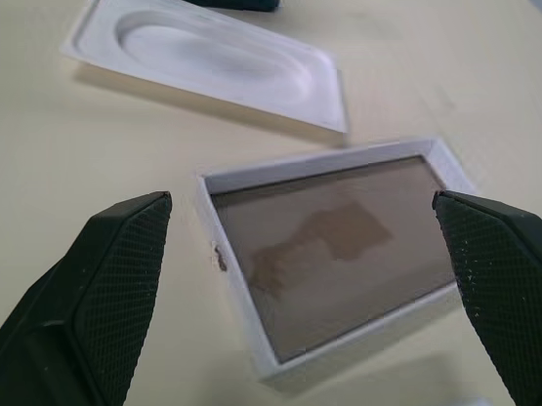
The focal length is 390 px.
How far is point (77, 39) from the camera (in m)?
0.227
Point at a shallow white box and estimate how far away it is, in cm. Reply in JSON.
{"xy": [275, 358], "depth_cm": 16.0}
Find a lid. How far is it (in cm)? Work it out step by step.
Pixel: (136, 31)
Opposite edges: (82, 14), (342, 100)
Span in pixels = √((342 − 82)² + (100 − 14)²) = 274 px
Physical span ≈ 18.3 cm
Depth = focal length × physical span / span in pixels = 390 × 18.3 / 274 = 26.0 cm
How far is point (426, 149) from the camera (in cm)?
29.1
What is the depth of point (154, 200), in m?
0.093
